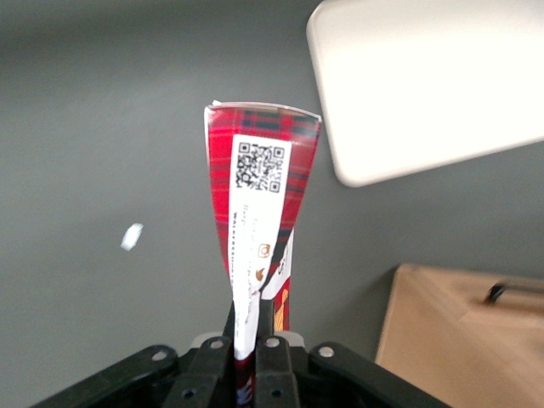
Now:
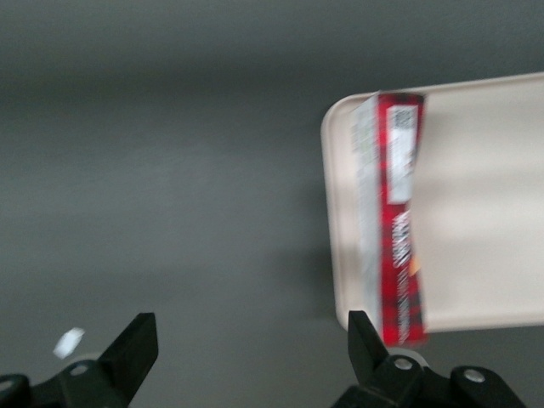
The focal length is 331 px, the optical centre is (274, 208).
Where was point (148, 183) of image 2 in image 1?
[182, 89]
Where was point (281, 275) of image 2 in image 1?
hidden
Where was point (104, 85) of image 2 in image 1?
[136, 12]
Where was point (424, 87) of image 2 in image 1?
out of view
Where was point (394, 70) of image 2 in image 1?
out of view
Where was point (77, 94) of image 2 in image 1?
[115, 23]
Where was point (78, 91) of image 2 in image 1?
[115, 20]
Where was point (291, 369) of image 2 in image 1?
[311, 220]
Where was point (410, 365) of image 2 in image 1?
on the gripper
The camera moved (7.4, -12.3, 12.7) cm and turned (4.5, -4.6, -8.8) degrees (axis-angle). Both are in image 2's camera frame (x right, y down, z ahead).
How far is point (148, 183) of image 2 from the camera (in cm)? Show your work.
In image 1: (182, 89)
Lens distortion: small
Corrected for the turn = (182, 89) rotated by (-4.5, 4.6, 8.8) degrees = (228, 109)
Parallax in x = 228 - 148 = 80 px
Pixels from centre = 228 - 274 = -46 px
Depth = (focal length · move right - pixels from centre · move ahead) / parallax = (331 · 7.4 - (-46) · 12.7) / 80 = (2449.4 - (-584.2)) / 80 = 3033.6 / 80 = 37.9 cm
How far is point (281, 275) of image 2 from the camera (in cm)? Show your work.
In image 1: hidden, so can't triangulate
Depth by eye ≈ 38.3 cm
